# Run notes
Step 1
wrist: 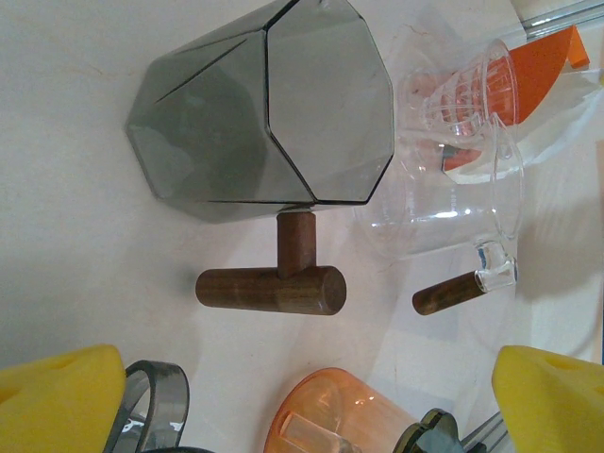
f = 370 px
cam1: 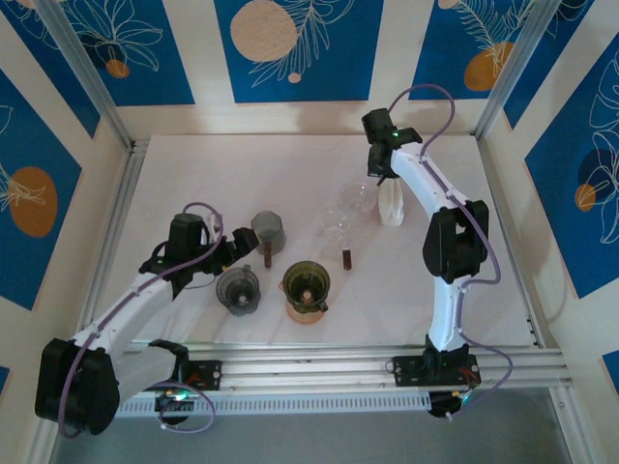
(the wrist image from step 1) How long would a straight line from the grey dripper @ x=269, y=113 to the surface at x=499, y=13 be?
Roughly 65.9 centimeters.
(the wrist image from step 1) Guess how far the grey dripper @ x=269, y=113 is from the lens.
Roughly 11.9 centimeters.
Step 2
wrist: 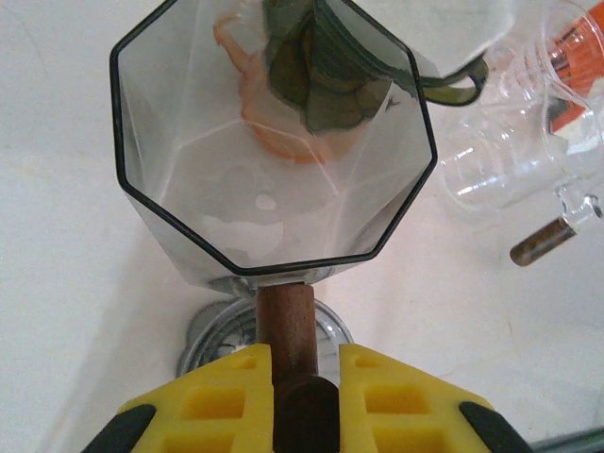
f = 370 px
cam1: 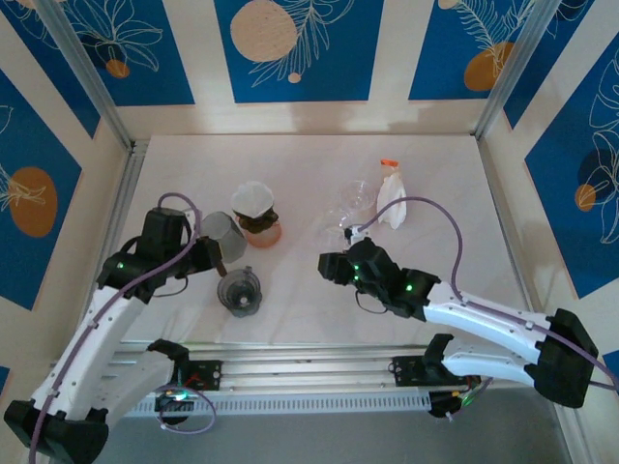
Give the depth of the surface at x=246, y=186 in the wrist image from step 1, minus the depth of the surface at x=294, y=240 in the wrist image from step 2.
-16.5 centimeters.
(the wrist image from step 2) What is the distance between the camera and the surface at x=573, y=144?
Roughly 45.2 centimeters.
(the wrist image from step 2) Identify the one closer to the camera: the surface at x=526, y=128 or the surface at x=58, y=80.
The surface at x=58, y=80.
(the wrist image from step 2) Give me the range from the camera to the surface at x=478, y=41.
Roughly 16.6 centimeters.
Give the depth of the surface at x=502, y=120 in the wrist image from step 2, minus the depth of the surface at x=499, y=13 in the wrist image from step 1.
-17.0 centimeters.
